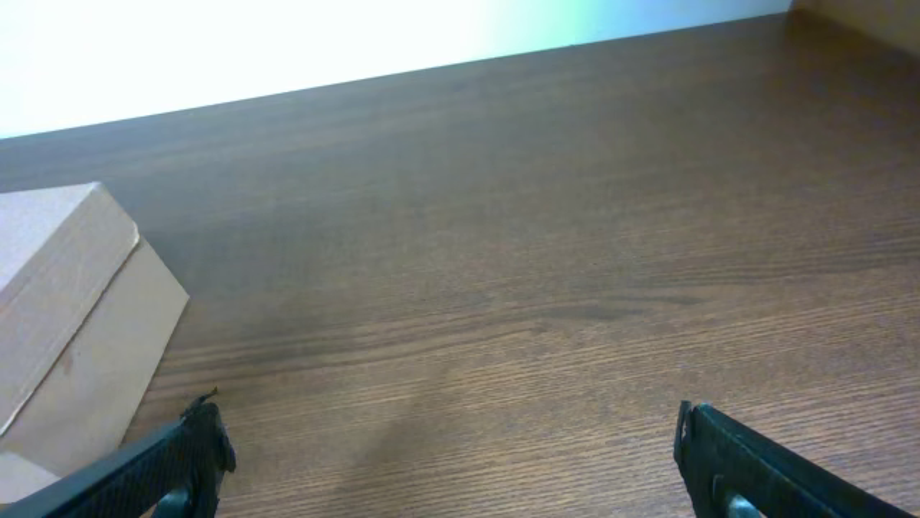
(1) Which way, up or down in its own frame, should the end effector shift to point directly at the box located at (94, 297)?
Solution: down
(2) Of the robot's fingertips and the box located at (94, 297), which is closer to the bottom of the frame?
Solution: the robot's fingertips
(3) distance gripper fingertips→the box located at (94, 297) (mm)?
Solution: 241 mm
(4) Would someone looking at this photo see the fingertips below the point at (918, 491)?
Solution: no
